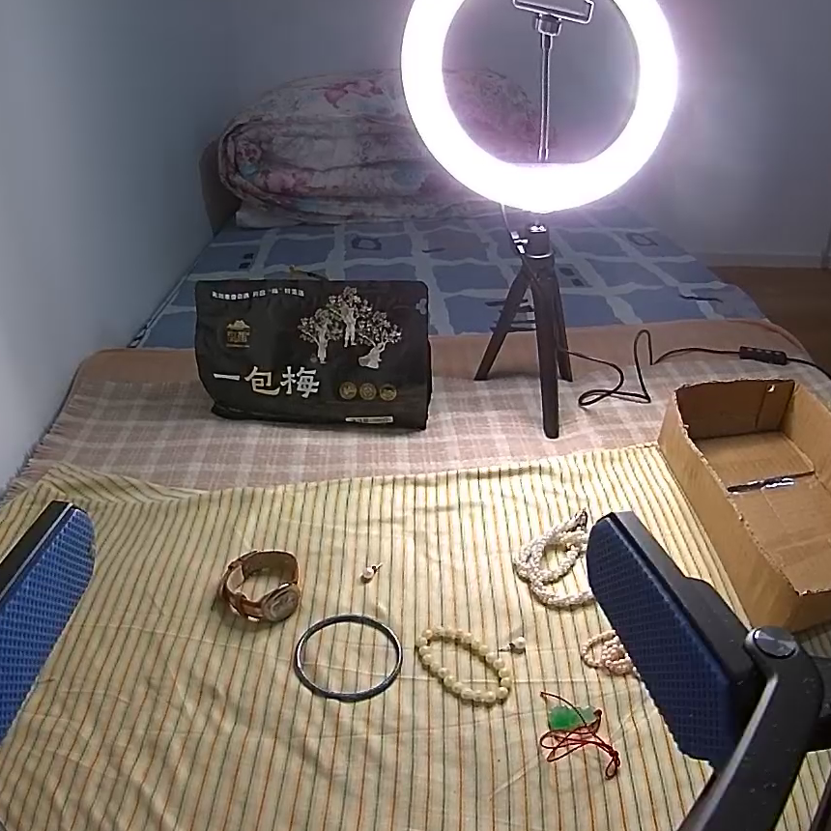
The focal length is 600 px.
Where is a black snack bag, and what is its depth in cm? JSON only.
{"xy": [303, 348], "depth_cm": 58.3}
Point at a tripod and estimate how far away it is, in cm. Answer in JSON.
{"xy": [539, 278], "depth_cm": 55.3}
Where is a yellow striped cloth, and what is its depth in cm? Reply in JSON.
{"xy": [175, 785], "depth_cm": 27.1}
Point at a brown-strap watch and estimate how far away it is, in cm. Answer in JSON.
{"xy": [282, 601], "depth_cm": 38.9}
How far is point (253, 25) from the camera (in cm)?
156.5
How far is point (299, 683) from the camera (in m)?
0.339
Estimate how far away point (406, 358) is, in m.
0.562
